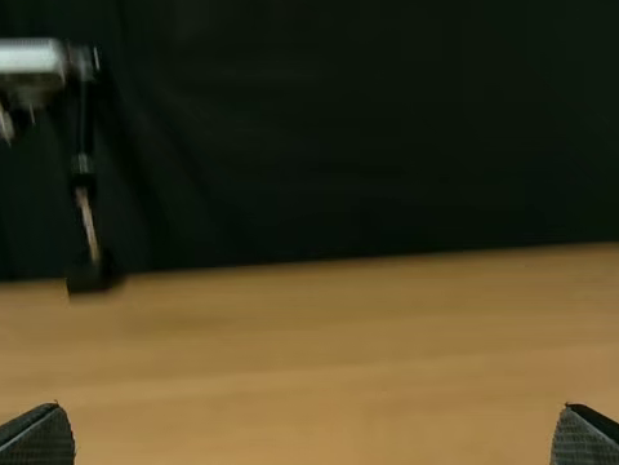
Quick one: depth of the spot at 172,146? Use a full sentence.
Seen from the camera, the spot at 172,146 lies at a depth of 28.1 in.
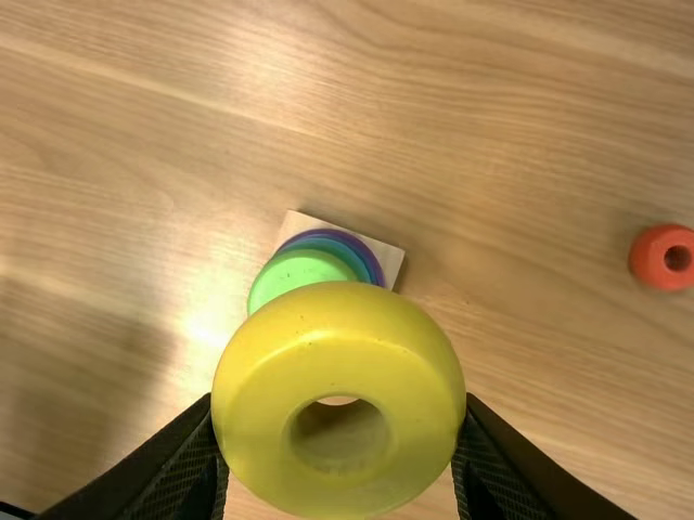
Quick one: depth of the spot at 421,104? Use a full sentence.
Seen from the camera, the spot at 421,104 lies at a depth of 11.5 in.
